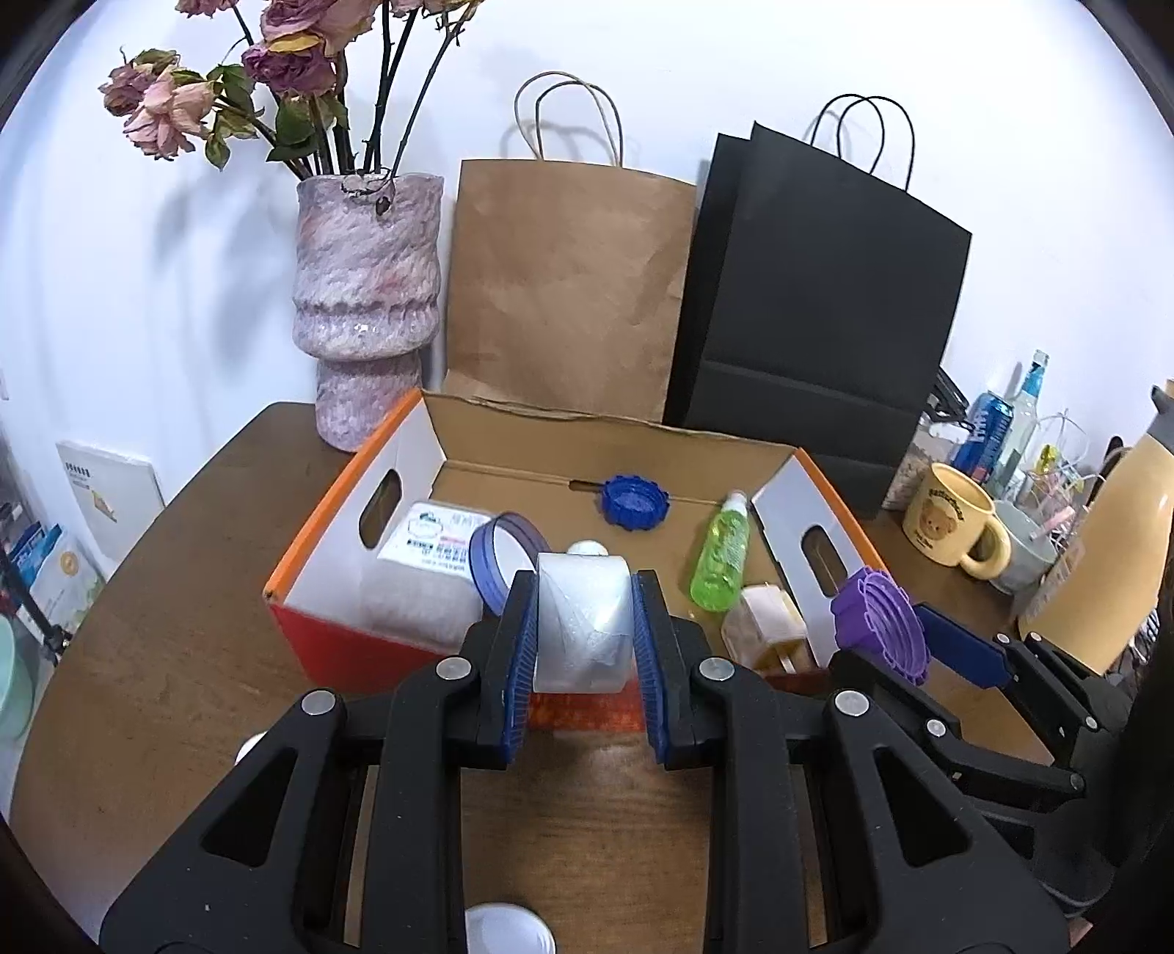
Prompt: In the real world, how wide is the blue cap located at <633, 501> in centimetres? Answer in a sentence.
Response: The true width of the blue cap located at <633, 501> is 5 cm.

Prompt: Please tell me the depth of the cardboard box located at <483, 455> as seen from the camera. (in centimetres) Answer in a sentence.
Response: Seen from the camera, the cardboard box located at <483, 455> lies at a depth of 37 cm.

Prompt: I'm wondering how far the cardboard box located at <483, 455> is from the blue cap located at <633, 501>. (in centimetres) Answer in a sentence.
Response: Between the blue cap located at <633, 501> and the cardboard box located at <483, 455>, the distance is 13 cm.

